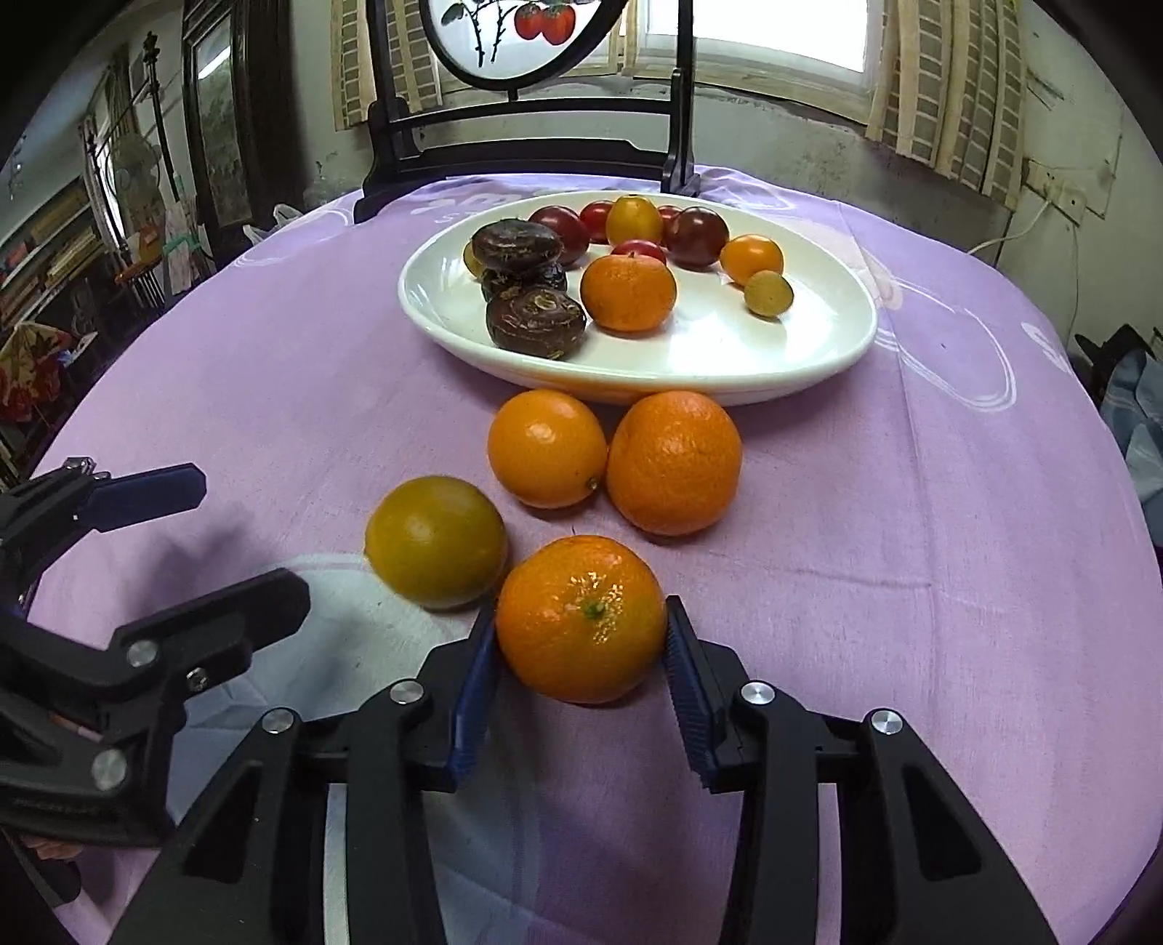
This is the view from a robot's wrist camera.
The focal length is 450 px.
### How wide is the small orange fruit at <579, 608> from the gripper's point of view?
Around 4.0 centimeters, I'd say.

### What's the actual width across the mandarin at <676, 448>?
Probably around 3.9 centimeters.

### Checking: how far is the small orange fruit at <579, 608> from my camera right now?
It's about 9.6 centimeters away.

